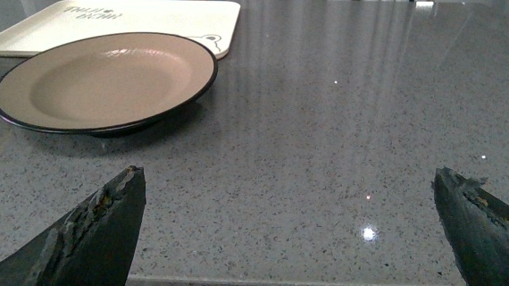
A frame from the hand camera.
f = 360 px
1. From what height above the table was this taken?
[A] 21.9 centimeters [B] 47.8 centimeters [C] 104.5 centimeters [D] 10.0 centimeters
[A] 21.9 centimeters
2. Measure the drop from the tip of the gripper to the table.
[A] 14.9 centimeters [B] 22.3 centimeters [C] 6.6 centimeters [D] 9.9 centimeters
[A] 14.9 centimeters
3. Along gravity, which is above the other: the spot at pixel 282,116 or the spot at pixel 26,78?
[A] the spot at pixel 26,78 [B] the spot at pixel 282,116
[A] the spot at pixel 26,78
